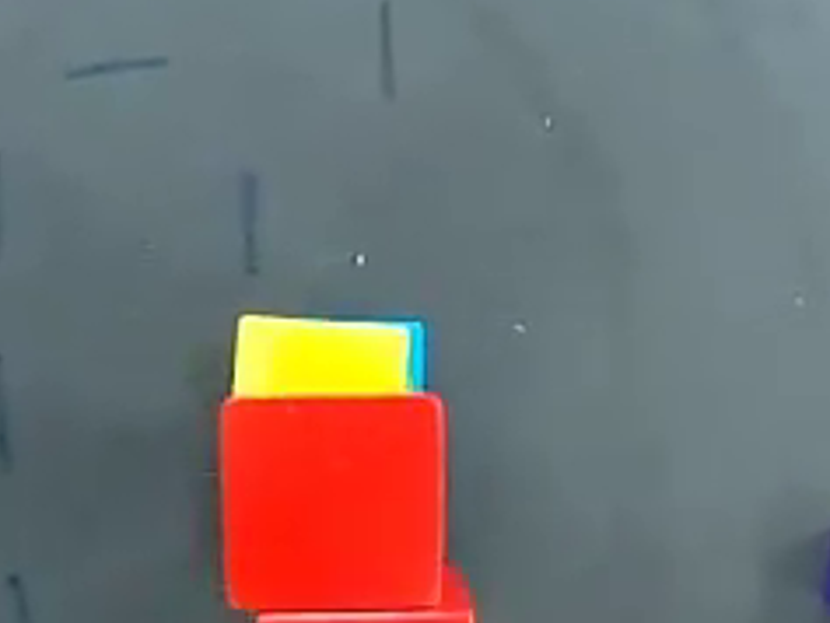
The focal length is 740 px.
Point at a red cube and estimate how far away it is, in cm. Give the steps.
Position in the image: (334, 481)
Edge pixels: (222, 502), (443, 502)
Apparent size = 443 - 222 = 221 px
Real size ≈ 3.0 cm
Distance = focal length · real size / apparent size = 740 · 3.0 / 221 = 10.0 cm
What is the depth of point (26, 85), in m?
0.210
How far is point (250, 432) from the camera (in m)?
0.096
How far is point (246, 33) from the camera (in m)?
0.215
